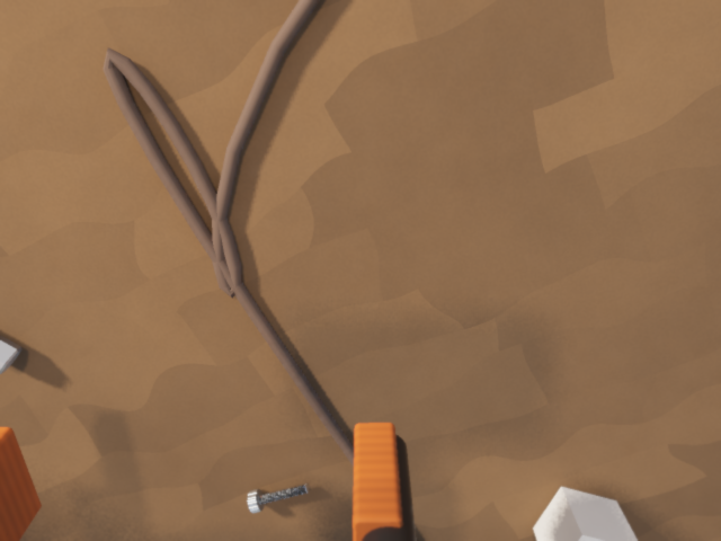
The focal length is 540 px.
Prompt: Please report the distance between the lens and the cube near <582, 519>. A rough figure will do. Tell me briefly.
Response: Depth: 17 centimeters.

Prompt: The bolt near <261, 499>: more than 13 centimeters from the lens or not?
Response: yes

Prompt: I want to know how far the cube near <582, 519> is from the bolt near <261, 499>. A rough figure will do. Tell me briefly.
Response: Roughly 11 centimeters in a straight line.

